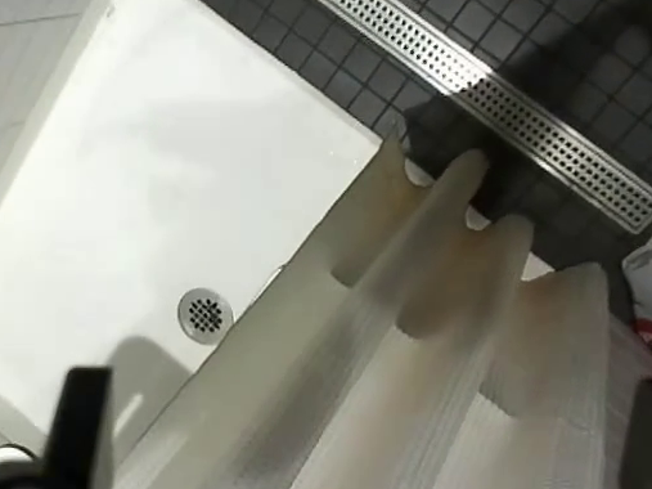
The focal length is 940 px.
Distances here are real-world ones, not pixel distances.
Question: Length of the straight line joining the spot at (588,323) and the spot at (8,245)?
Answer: 1182 mm

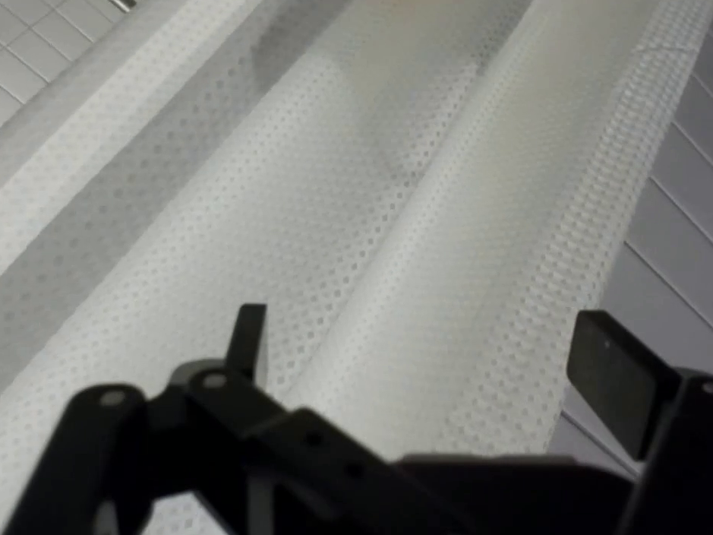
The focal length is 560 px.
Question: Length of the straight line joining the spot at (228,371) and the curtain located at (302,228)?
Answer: 207 mm

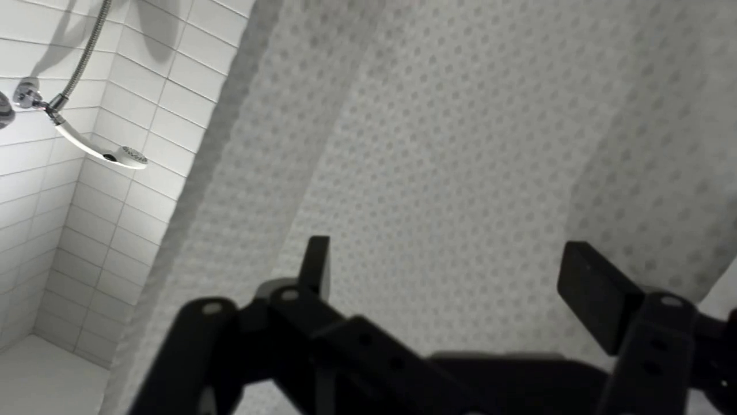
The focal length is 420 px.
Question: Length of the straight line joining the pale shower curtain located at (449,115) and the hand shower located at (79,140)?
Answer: 993 mm

